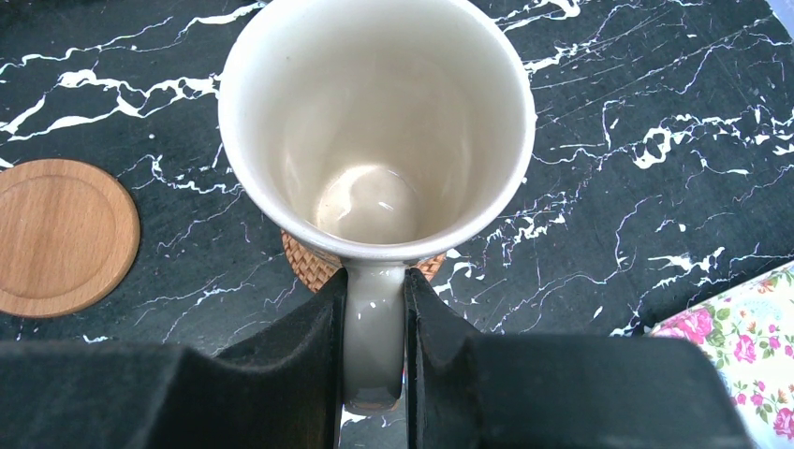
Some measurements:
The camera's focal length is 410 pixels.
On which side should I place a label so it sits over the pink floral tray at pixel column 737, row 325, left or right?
Right.
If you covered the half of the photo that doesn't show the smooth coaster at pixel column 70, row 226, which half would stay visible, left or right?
Left.
